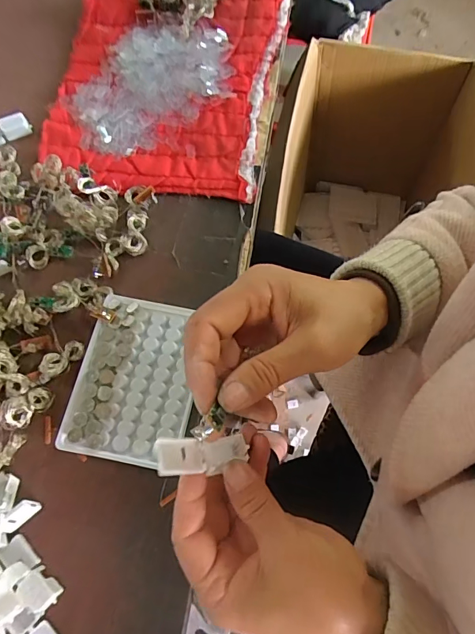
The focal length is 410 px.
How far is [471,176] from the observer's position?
37.96 inches

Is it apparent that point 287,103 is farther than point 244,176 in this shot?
Yes

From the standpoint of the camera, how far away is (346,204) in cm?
108.0

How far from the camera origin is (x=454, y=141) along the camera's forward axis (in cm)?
91.0

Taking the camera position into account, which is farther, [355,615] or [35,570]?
[35,570]

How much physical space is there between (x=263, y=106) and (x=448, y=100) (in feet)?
1.946

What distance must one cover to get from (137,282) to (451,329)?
26.9 cm

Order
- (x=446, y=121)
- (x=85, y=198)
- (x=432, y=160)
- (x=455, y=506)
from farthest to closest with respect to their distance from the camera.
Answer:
(x=432, y=160)
(x=446, y=121)
(x=85, y=198)
(x=455, y=506)

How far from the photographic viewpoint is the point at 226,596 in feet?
0.699

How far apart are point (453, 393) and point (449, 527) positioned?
85 mm

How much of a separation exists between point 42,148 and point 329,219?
2.409 feet

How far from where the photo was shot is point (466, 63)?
2.368ft

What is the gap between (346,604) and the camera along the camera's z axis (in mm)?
207

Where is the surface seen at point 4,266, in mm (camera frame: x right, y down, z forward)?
(-204, -44, 396)

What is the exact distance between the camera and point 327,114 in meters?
0.927

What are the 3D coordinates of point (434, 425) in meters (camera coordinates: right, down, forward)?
(0.111, 0.061, 0.216)

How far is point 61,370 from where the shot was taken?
1.198 ft

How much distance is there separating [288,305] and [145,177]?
26.5 cm

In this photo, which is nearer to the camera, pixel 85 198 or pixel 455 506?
pixel 455 506

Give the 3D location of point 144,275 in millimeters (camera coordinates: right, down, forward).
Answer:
(-82, -38, 390)

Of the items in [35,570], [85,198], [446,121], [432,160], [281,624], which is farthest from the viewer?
[432,160]

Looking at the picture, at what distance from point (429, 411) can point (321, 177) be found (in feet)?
3.237

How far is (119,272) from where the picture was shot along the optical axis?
394mm
